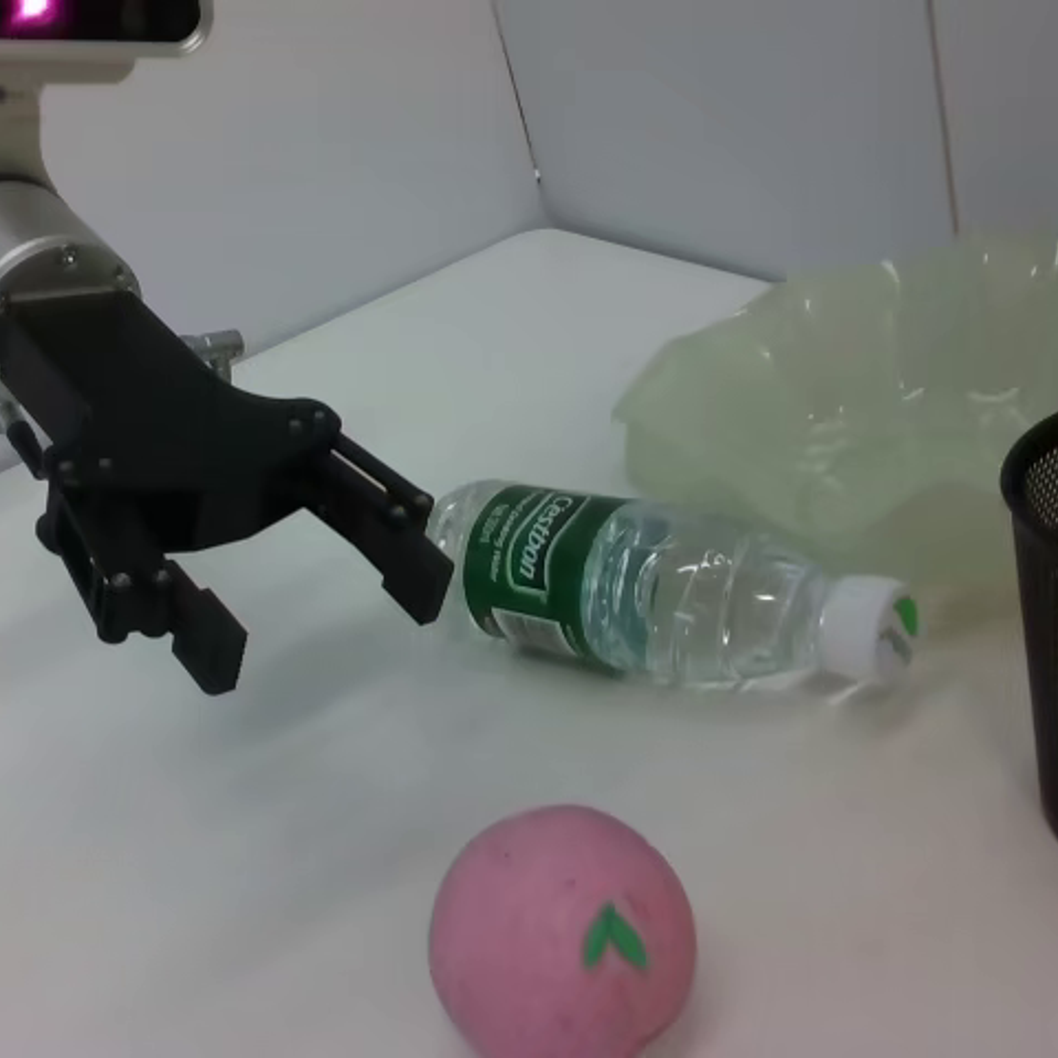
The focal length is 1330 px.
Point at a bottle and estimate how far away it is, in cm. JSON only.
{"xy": [664, 594], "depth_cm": 44.1}
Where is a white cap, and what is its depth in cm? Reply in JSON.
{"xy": [871, 611], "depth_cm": 40.1}
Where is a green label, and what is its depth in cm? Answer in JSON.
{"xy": [532, 538], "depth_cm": 47.2}
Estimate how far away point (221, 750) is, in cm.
52.5
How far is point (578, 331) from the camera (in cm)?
77.9
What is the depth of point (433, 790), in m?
0.463
